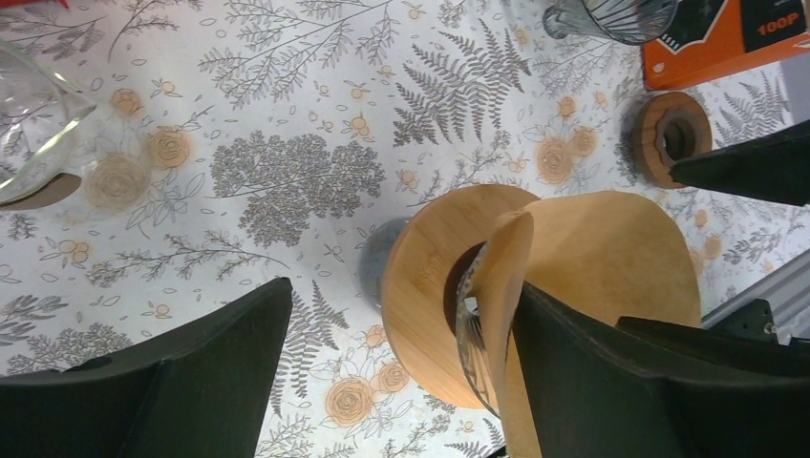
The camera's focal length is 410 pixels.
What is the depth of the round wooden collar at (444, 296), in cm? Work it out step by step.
True size ≈ 10.4 cm
Edges: (421, 385), (474, 186)
Size in the image = √((474 - 421)² + (385 - 186)²) = 206 px
Distance from the camera = focal length · true size / size in the image = 410 · 10.4 / 206 = 20.7 cm
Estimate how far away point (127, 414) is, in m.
0.06
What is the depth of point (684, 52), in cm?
39.4
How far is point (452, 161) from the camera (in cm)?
36.4
